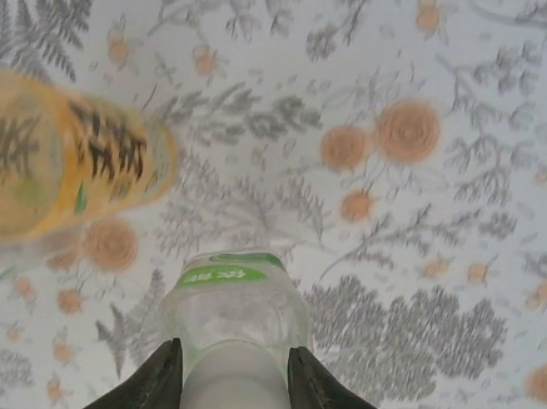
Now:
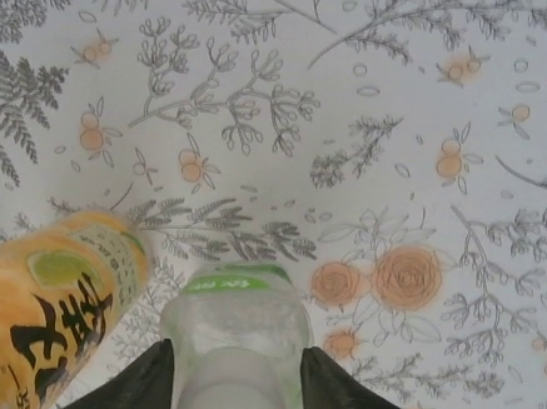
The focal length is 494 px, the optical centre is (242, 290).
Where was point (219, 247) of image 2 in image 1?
[236, 129]
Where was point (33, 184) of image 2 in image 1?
hidden
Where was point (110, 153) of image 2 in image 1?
[135, 61]
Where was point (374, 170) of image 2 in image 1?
[362, 35]
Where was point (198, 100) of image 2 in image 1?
[203, 0]
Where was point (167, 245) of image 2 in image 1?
[191, 136]
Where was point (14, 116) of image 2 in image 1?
[54, 43]
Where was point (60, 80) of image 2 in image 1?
[88, 5]
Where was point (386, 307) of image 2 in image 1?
[392, 162]
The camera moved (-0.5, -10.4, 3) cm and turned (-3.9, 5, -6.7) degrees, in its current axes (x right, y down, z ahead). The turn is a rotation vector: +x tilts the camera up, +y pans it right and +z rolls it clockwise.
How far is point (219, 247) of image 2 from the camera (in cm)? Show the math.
In image 1: (236, 129)
Lens distortion: small
With the camera's turn undone = (236, 129) rotated by (3.9, -5, 6.7) degrees = (214, 88)
Parallax in y = 88 - 247 = -159 px
Pixels from centre = 88 - 290 = -202 px
Depth = (focal length * move down - pixels from centre * move ahead) / parallax = (494 * (-10.4) - (-202) * 3) / (-159) = (-5137.6 - (-606)) / (-159) = -4531.6 / (-159) = 28.5 cm
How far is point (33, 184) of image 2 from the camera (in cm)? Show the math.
In image 1: hidden, so can't triangulate
Depth ~ 28.3 cm
